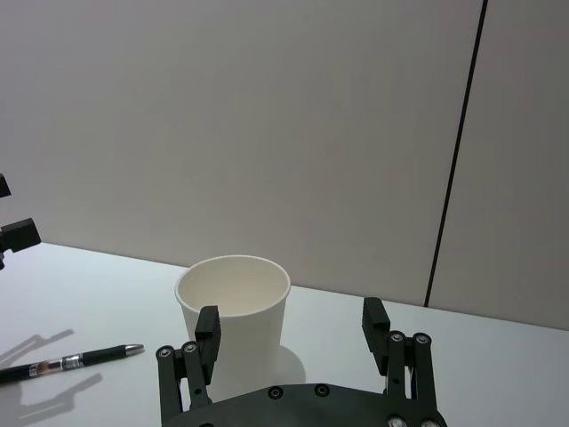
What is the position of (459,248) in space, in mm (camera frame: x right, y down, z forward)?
(198, 39, 390)

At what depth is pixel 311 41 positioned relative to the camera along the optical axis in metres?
0.351

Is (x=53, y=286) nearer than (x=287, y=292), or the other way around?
(x=287, y=292)

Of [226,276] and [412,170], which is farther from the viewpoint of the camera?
[412,170]

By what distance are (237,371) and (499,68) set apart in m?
0.345

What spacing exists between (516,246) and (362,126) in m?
0.210

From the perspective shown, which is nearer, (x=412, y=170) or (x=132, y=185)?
(x=412, y=170)

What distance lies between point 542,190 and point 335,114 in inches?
8.63

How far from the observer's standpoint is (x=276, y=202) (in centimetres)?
43.2

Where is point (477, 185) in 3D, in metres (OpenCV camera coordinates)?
(0.202, -0.029, 0.359)

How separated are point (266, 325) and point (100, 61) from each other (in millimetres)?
381

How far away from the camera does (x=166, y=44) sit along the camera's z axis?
39.4 cm

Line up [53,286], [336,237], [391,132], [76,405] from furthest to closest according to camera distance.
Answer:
[53,286], [336,237], [391,132], [76,405]

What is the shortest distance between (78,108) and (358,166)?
372 millimetres

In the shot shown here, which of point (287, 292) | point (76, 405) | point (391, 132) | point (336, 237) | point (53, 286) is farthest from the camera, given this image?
point (53, 286)

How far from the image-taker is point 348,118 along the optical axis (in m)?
0.370

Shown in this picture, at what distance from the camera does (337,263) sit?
44.2 cm

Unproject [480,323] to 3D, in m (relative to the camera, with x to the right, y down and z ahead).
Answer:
(0.225, 0.124, 0.394)

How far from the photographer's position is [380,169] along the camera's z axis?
381mm

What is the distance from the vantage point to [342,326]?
397 millimetres

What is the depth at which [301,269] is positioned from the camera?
460mm

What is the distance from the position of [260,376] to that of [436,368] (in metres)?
0.181

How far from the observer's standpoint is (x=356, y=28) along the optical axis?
0.335 metres
